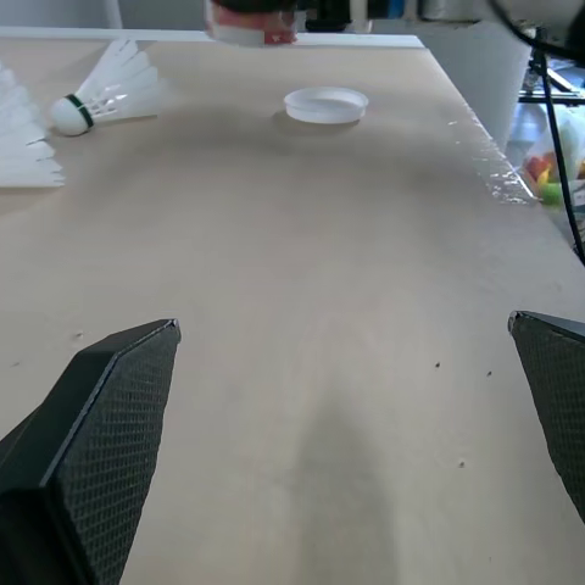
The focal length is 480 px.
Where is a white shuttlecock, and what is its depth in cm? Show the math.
Position in the image: (120, 90)
Endpoints: (67, 95), (157, 72)
Span in the image = √((157 − 67)² + (95 − 72)²) = 93 px
Real span ≈ 7.0 cm
Depth = focal length × real span / span in the image = 480 × 7.0 / 93 = 36.1 cm
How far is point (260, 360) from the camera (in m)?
0.166
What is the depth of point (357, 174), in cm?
29.6
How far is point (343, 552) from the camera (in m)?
0.115
